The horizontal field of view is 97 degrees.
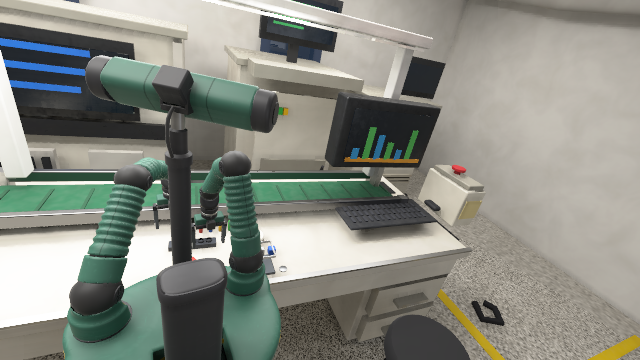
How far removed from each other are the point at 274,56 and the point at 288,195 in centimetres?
190.9

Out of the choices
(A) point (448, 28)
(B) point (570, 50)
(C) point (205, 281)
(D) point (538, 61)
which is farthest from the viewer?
(A) point (448, 28)

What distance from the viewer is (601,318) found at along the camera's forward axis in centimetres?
274.6

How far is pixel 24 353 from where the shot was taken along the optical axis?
3.443 feet

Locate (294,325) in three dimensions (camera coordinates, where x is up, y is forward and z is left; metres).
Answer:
(-1.061, 2.058, 0.186)

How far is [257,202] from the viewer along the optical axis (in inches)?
65.08

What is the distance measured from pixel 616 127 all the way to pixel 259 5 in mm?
3690

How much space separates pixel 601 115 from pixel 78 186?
4643 mm

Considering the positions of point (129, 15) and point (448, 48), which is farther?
point (448, 48)

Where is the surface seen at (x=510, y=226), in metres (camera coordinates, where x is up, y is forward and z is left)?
(-0.641, 3.890, -2.625)

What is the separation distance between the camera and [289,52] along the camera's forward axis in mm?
2682

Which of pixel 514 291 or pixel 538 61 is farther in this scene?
pixel 538 61

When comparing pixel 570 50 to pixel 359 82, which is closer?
pixel 359 82

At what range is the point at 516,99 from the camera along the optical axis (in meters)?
3.802

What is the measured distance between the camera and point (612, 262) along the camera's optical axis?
2948 mm

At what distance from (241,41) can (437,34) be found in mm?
3106

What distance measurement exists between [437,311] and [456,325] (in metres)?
0.167

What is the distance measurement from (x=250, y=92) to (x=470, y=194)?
6.164 feet

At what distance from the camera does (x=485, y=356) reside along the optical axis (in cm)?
213.2

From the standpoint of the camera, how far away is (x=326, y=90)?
9.255 ft

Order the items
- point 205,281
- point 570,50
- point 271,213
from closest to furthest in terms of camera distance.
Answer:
1. point 205,281
2. point 271,213
3. point 570,50

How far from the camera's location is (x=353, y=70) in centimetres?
431.5

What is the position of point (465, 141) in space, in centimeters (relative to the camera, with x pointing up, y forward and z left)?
(61.6, 451.5, -232.8)
